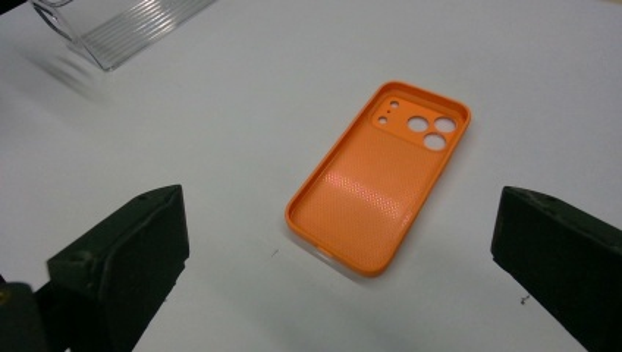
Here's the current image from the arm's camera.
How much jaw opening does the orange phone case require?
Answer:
about 7.6 centimetres
